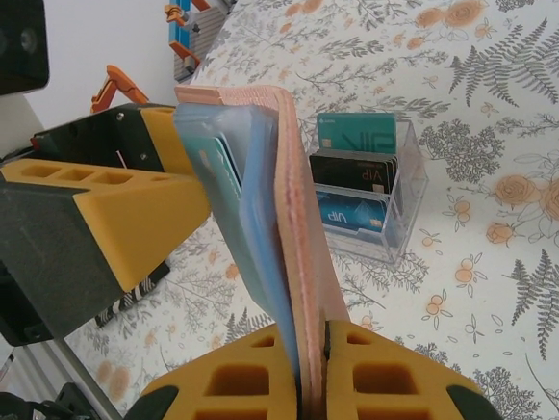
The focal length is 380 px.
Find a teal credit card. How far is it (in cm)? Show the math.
Location: (358, 132)
Edge pixels: (356, 113), (356, 150)
Span in the image = 150 − 113 = 37 px
Actual span ≈ 3.4 cm
Depth = focal length × actual span ÷ span in the image = 380 × 3.4 ÷ 37 = 34.9 cm
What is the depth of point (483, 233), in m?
0.312
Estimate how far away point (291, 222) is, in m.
0.063
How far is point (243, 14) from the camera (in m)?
0.714
